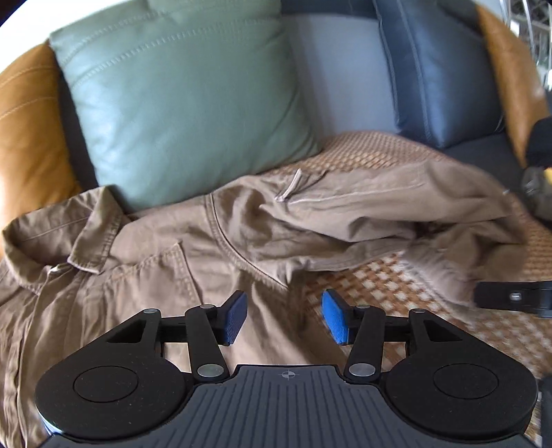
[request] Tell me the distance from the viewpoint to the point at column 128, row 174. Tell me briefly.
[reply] The point at column 128, row 174 is at a depth of 0.320 m.
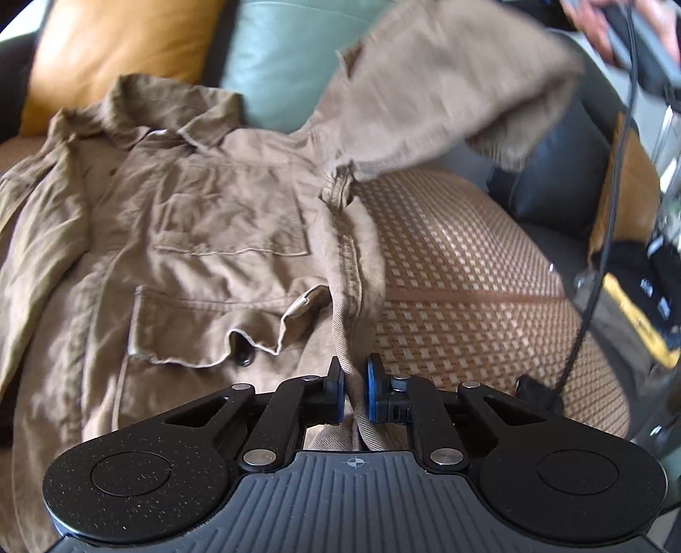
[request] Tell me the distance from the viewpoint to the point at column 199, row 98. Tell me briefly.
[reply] The point at column 199, row 98 is at a depth of 0.400 m.
